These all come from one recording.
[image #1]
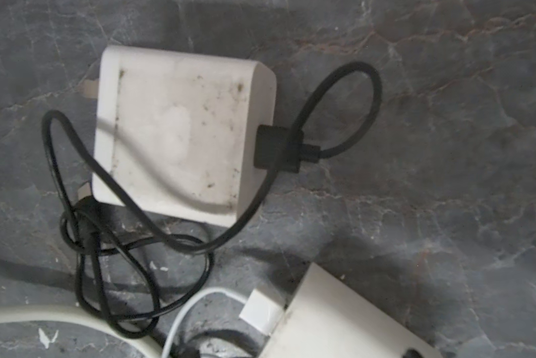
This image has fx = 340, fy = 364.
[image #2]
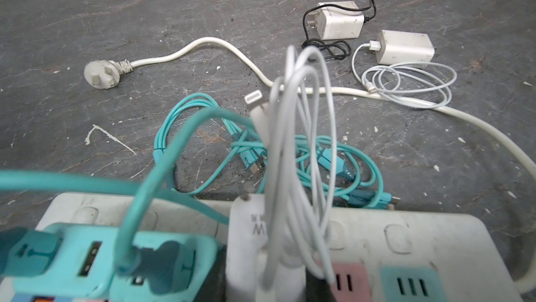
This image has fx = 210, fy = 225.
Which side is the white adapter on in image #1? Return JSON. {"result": "left"}
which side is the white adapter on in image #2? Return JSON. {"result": "right"}
